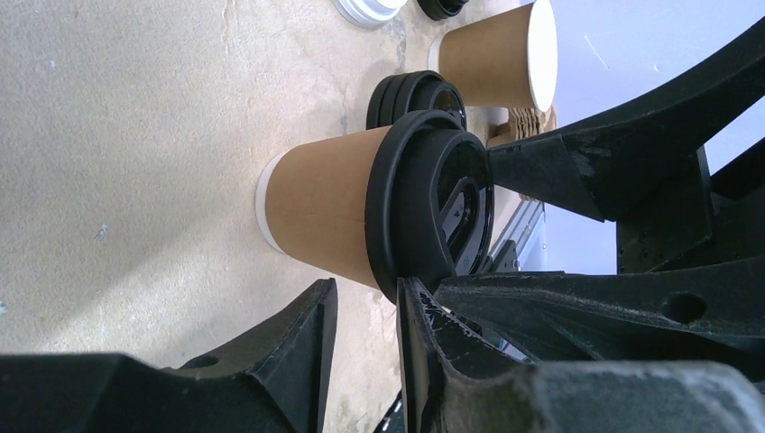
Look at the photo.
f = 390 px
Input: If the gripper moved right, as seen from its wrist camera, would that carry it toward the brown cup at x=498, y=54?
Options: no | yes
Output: yes
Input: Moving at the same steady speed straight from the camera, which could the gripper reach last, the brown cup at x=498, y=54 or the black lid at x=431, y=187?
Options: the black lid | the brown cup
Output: the brown cup
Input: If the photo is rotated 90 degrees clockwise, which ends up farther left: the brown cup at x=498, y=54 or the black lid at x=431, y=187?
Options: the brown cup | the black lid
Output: the black lid
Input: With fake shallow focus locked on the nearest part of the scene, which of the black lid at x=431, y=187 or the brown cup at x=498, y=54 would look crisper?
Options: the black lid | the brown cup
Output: the black lid
